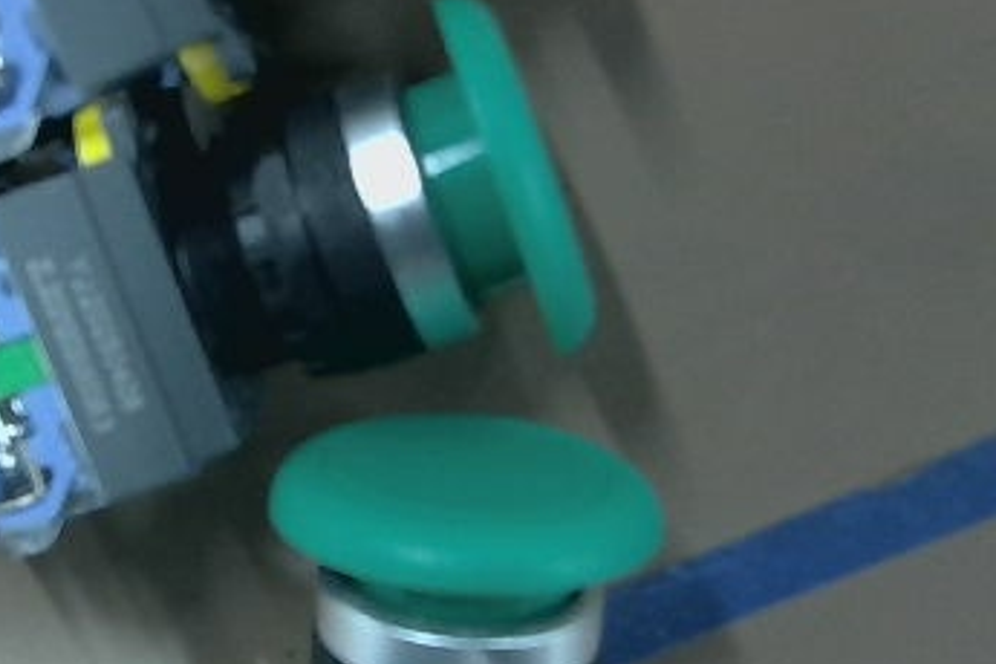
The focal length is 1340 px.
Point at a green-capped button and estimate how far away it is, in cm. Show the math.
Location: (495, 512)
Endpoints: (273, 488), (661, 527)
Apparent span = √((661 - 273)² + (527 - 488)²) = 390 px
Real span ≈ 4.0 cm
Depth = focal length × real span / apparent span = 1340 × 4.0 / 390 = 13.7 cm
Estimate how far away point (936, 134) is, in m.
0.155
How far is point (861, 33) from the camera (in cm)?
15.3
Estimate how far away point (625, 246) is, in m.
0.159
